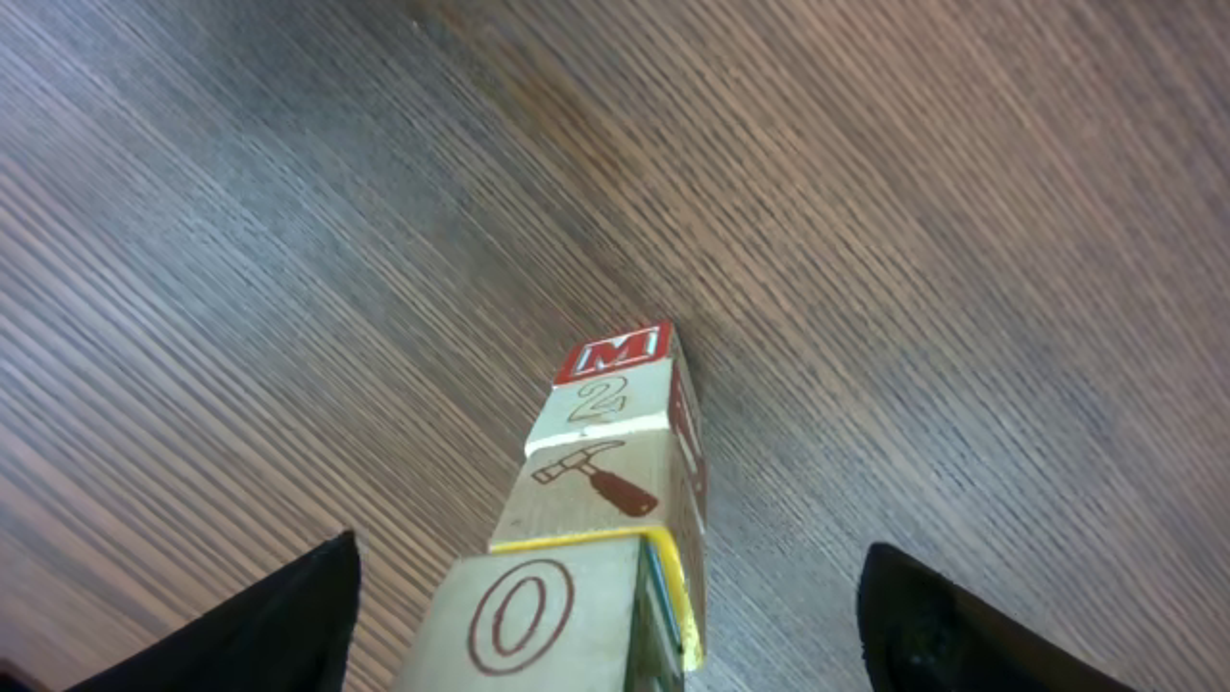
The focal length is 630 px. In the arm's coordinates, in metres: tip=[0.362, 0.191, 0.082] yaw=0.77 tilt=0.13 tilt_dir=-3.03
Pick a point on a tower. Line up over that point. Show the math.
Tower: pixel (600, 458)
Spot straight below the gripper: (642, 356)
Offset right in the image ≈ -0.004 m
Offset up in the image ≈ 0.006 m, ignoring height (the point only appears below the landing spot because of the viewpoint)
Image right, in the arm's axes = (cos(yaw), sin(yaw)) = (cos(0.77), sin(0.77)) = (0.718, 0.696)
Image up, in the arm's axes = (-sin(yaw), cos(yaw)) = (-0.696, 0.718)
Move = offset right × image right + offset up × image up = -0.004 × (0.718, 0.696) + 0.006 × (-0.696, 0.718) = (-0.007, 0.002) m
Goal = tip + move = (0.362, 0.191) + (-0.007, 0.002) = (0.355, 0.193) m
Length of the move = √((-0.007)² + 0.002²) = 0.007 m
Lined up to begin with (within 0.02 m)? 0.007 < 0.02, so yes
